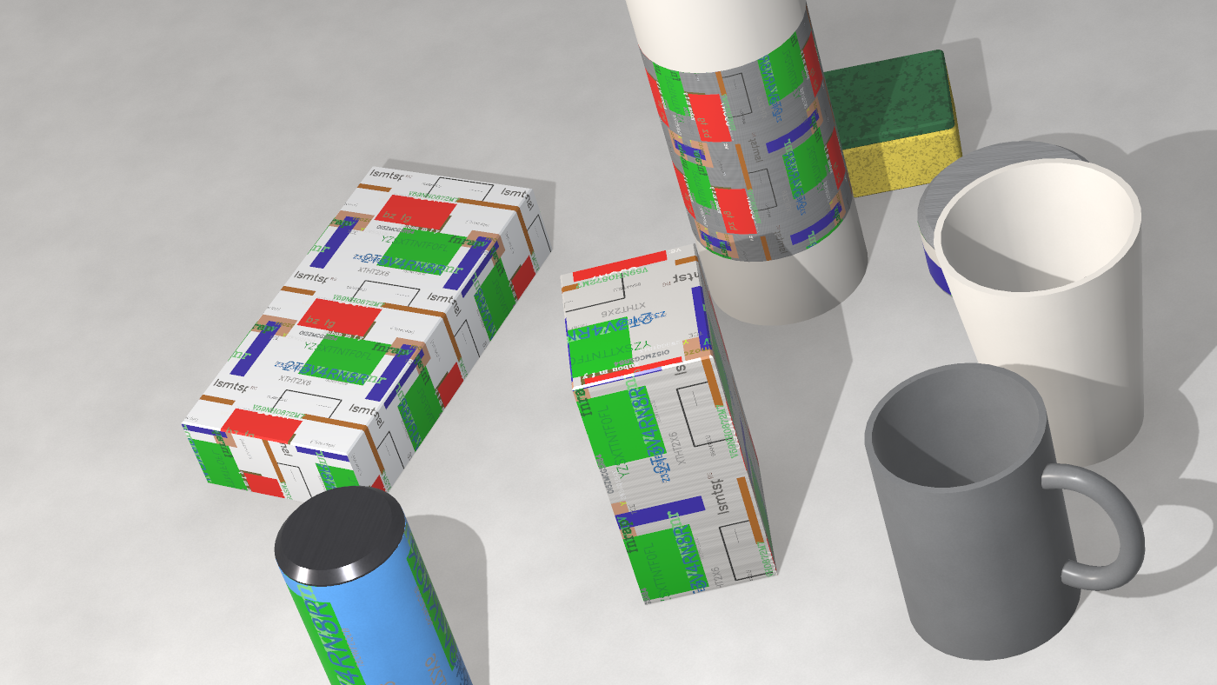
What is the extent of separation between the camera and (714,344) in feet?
4.257

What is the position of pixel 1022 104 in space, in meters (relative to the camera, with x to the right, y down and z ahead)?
(0.201, -0.115, 1.550)

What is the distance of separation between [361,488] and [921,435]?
229 mm

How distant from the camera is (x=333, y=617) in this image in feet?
4.078

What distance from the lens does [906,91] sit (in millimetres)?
1519

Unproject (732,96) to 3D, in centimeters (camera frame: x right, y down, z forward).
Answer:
(5.4, -10.6, 138.5)

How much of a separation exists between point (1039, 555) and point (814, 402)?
0.191 m

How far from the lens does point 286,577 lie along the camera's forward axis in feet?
4.075

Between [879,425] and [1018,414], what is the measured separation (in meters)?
0.057

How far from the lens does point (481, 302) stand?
4.924 ft

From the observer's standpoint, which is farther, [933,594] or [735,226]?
[735,226]

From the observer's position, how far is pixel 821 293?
1466mm

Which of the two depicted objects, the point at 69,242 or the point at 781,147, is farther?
the point at 69,242

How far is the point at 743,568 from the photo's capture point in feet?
4.440

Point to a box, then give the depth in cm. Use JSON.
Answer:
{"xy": [667, 423], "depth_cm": 129.6}

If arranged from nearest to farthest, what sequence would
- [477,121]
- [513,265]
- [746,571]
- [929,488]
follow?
[929,488]
[746,571]
[513,265]
[477,121]

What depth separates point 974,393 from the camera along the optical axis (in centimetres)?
128.9

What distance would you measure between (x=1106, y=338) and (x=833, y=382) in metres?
0.166
